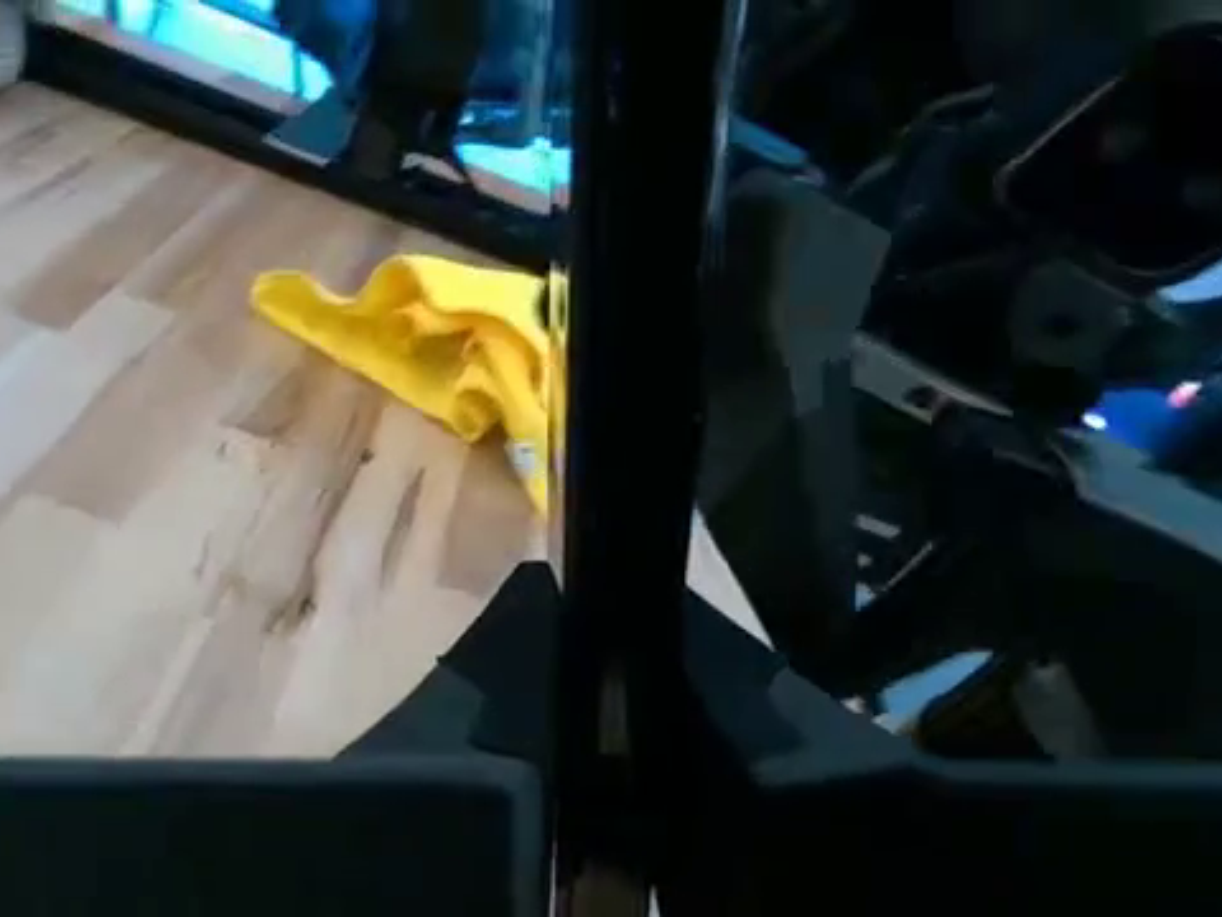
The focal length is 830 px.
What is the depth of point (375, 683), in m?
0.350
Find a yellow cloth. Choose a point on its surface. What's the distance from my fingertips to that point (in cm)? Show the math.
Where the fingertips would meet: at (588, 612), depth ≈ 11.0 cm
Yellow cloth: at (439, 332), depth ≈ 47.2 cm
Forward = object depth - fingertip depth = 47.2 - 11.0 = 36.2 cm
Right of the fingertips ≈ -5.2 cm
Down from the fingertips ≈ -9.6 cm
Distance = √(forward² + right² + down²) = √(36.2² + (-5.2)² + (-9.6)²) = 37.8 cm
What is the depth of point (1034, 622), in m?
0.149
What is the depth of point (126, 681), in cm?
30.8
